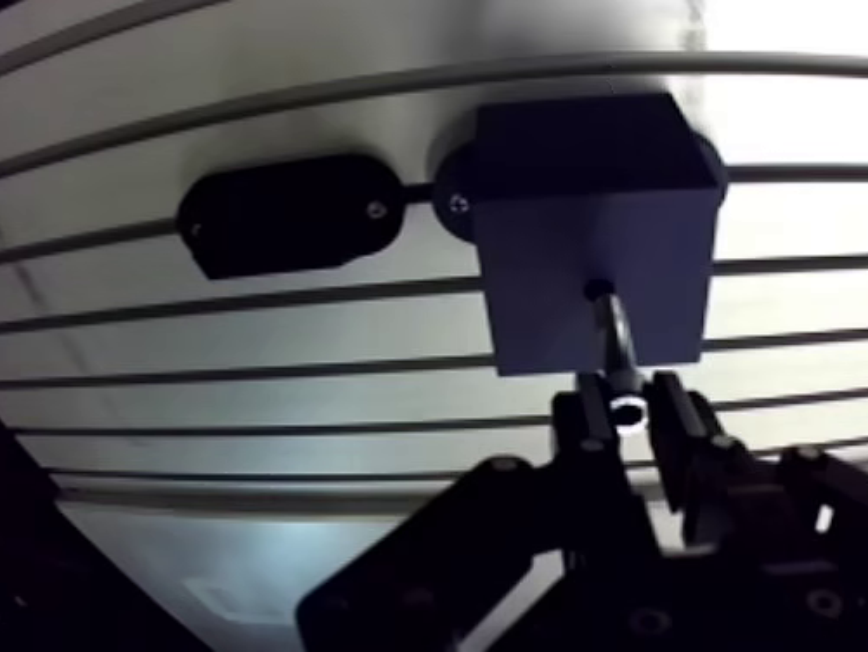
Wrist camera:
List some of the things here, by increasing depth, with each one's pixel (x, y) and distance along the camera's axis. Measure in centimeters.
1. dark blue box: [567, 195]; 19.0 cm
2. black plastic bracket: [336, 210]; 25.8 cm
3. black plastic bracket: [451, 196]; 25.9 cm

